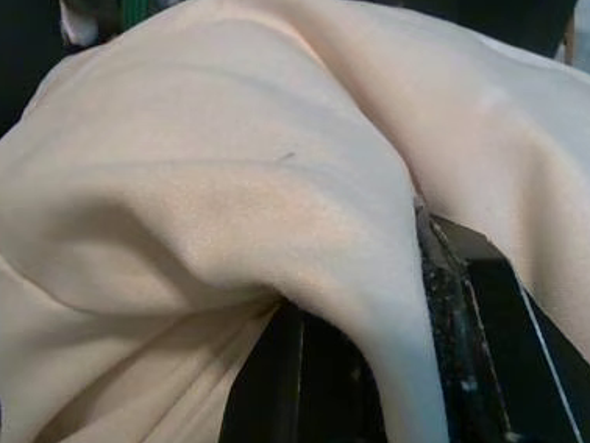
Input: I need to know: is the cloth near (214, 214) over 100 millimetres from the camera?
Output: No.
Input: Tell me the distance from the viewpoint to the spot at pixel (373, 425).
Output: Around 6.1 centimetres.
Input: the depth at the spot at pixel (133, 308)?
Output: Around 9.4 centimetres.
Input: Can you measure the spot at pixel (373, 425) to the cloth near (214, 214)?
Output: Around 2.9 centimetres.
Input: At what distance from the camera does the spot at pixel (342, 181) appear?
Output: Around 7.3 centimetres.
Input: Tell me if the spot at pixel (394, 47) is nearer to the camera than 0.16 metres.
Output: Yes.
